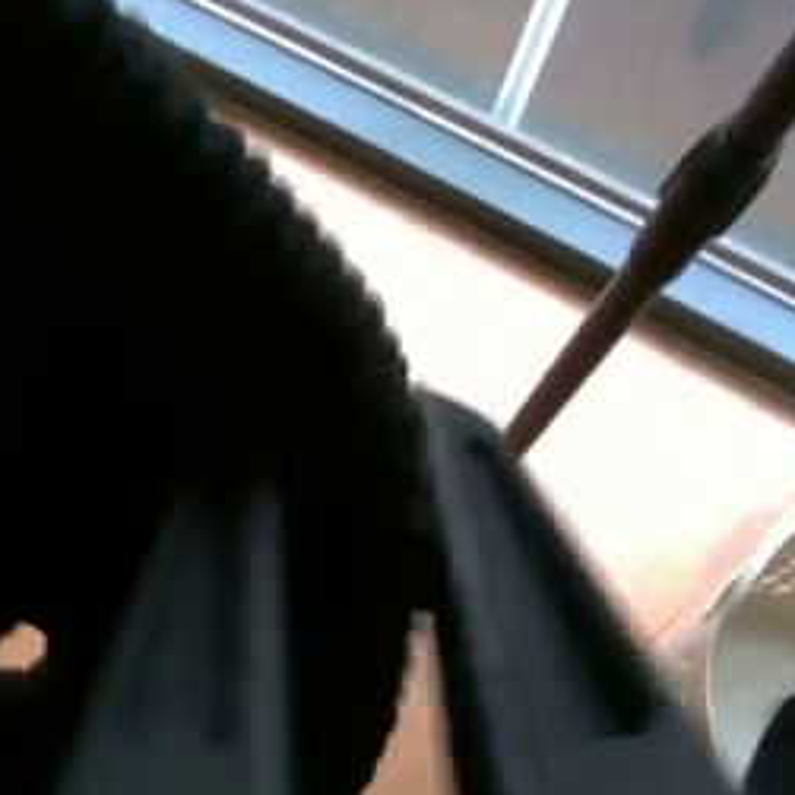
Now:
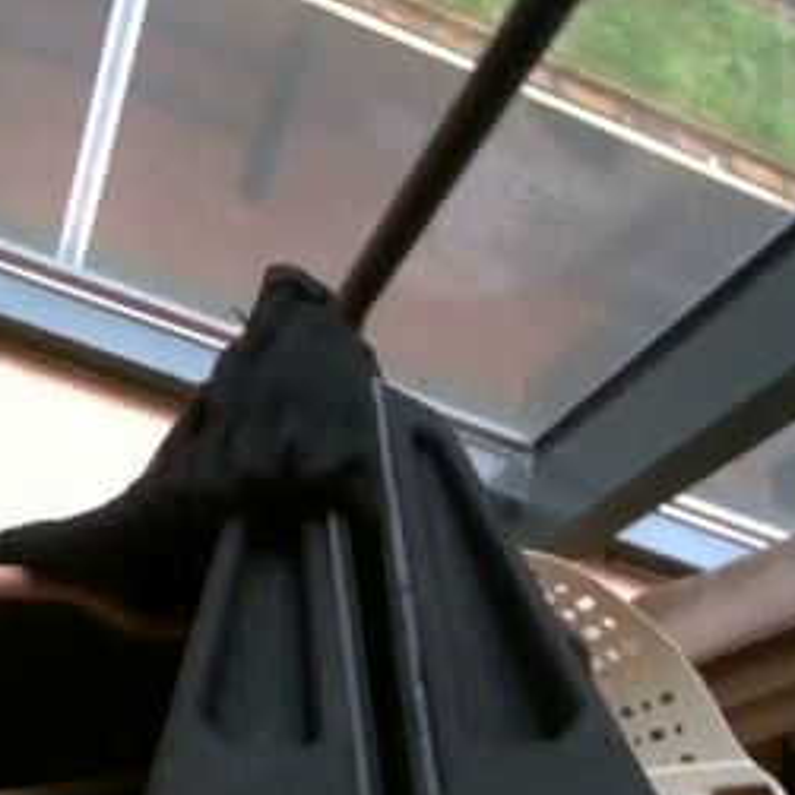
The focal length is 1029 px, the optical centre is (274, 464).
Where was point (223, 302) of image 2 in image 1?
[641, 169]
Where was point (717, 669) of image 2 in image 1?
out of view
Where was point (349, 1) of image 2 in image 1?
out of view
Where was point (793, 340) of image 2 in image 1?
out of view
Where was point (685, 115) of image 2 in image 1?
out of view
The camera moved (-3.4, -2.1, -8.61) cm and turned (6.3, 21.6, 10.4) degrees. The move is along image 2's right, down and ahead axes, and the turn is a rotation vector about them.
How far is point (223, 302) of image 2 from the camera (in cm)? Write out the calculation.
Match in image 1: (641, 169)
Lens distortion: small
With the camera's turn undone = (641, 169) rotated by (-6.3, -21.6, -10.4) degrees = (192, 277)
Disparity in x = 192 − 223 = -31 px
Pixels from centre = 192 − 274 = -82 px
Depth = (focal length × move right − pixels from centre × move ahead) / disparity = (1029 × (-3.4) − (-82) × (-8.61)) / (-31) = (-3498.6 − 706.02) / (-31) = -4204.62 / (-31) = 135.6 cm
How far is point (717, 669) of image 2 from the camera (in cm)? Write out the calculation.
Match in image 1: out of view, so can't triangulate
Depth by eye ≈ 127.0 cm
